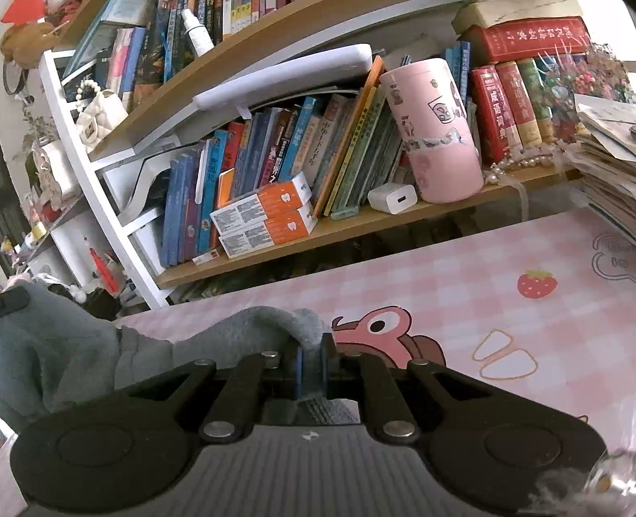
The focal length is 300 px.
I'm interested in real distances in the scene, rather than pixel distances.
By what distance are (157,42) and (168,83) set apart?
0.14 m

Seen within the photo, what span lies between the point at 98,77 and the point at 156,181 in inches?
9.66

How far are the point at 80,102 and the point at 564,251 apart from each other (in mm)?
760

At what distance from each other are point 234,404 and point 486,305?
0.22 meters

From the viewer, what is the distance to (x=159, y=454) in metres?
0.04

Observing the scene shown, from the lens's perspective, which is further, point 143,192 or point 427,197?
point 143,192

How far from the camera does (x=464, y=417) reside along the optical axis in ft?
0.17

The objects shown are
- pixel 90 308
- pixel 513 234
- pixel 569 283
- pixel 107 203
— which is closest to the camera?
pixel 569 283

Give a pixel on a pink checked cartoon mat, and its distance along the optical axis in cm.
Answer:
[502,290], 21.9 cm

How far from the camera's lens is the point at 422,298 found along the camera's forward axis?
0.26m

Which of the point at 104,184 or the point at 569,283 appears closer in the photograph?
the point at 569,283

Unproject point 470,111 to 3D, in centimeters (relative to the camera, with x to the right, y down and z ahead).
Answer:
(19.9, -19.1, 32.8)

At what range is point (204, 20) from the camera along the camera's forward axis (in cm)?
33.5

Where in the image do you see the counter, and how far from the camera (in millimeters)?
(502, 322), 191 millimeters

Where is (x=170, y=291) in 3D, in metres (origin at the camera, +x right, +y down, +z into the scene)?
(-0.287, 0.063, 0.542)

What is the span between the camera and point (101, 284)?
0.65m

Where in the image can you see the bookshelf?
(359, 224)

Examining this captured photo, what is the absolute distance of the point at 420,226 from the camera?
53.7cm

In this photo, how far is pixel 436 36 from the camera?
1.244 ft

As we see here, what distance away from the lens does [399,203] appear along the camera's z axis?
35.0 centimetres
